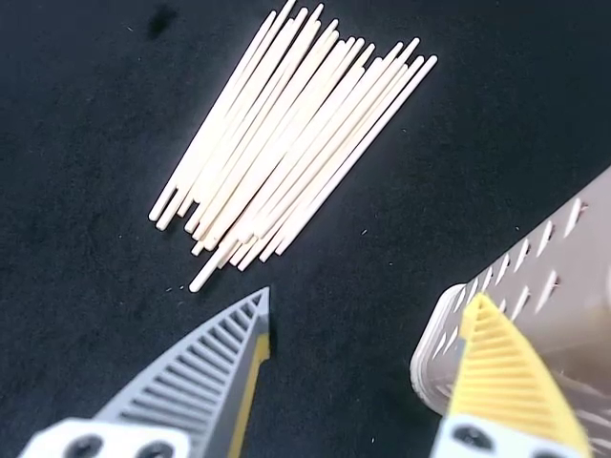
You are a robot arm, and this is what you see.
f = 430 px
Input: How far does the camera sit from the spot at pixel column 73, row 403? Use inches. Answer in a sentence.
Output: In camera coordinates, the spot at pixel column 73, row 403 has a depth of 9.5 in.
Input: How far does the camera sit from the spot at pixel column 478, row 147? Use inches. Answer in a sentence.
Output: In camera coordinates, the spot at pixel column 478, row 147 has a depth of 11.3 in.
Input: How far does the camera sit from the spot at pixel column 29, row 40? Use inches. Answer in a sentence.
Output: In camera coordinates, the spot at pixel column 29, row 40 has a depth of 12.4 in.
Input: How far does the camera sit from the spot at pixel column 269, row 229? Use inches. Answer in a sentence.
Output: In camera coordinates, the spot at pixel column 269, row 229 has a depth of 10.6 in.
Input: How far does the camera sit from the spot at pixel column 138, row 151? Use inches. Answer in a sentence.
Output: In camera coordinates, the spot at pixel column 138, row 151 has a depth of 11.5 in.
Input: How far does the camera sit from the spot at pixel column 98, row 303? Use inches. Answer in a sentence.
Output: In camera coordinates, the spot at pixel column 98, row 303 has a depth of 10.2 in.
